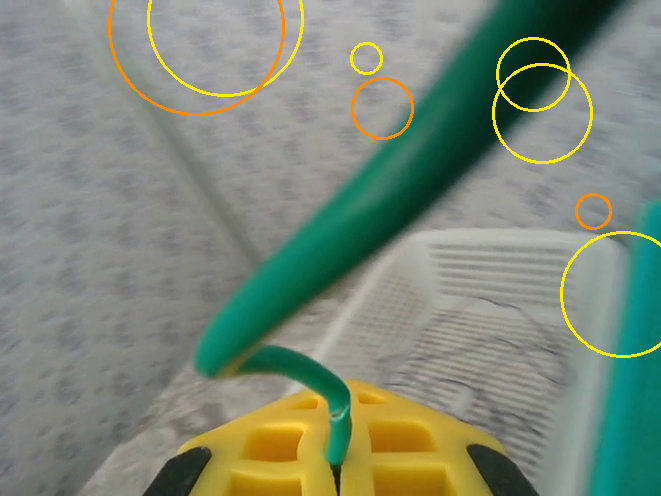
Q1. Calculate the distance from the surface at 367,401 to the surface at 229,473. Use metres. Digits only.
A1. 0.032

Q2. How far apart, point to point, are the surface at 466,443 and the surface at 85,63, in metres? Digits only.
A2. 0.809

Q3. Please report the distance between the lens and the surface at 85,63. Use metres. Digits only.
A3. 0.660

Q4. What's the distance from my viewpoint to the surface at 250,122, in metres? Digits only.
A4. 0.658

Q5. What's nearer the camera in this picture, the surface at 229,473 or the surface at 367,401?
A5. surface at 229,473

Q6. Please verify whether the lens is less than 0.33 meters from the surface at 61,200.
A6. no

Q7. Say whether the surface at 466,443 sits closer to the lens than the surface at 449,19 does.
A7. yes

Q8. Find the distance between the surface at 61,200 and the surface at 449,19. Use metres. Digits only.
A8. 0.613

